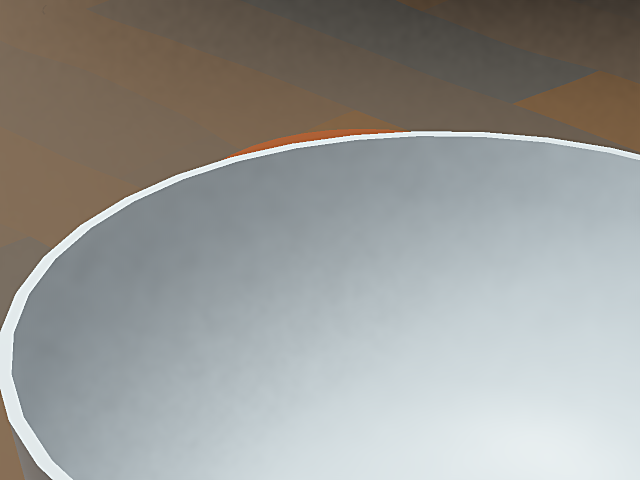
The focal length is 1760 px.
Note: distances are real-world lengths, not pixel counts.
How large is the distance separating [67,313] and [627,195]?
0.484ft

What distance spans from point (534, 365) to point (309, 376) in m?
0.059

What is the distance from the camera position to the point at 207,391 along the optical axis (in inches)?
17.57

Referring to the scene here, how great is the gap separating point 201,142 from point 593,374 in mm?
231

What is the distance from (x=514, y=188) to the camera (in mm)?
466

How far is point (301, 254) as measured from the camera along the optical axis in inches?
18.32

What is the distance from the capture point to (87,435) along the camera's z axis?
40.8 cm

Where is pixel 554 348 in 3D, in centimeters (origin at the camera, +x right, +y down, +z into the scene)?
(6.2, 2.9, 46.4)

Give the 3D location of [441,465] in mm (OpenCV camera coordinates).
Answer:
(31, 58, 455)

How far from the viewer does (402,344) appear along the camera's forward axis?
1.539 feet

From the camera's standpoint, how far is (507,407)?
18.20 inches

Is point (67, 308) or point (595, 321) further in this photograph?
point (595, 321)

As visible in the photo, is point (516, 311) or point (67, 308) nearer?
point (67, 308)

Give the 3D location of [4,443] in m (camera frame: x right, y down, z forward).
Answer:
(-0.085, 0.055, 0.476)

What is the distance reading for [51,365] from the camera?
0.401m

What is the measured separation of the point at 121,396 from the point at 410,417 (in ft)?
0.268

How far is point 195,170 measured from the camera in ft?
1.465

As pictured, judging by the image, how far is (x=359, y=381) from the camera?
0.465 metres

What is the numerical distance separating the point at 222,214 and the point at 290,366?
0.144ft

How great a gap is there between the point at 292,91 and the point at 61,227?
136 mm
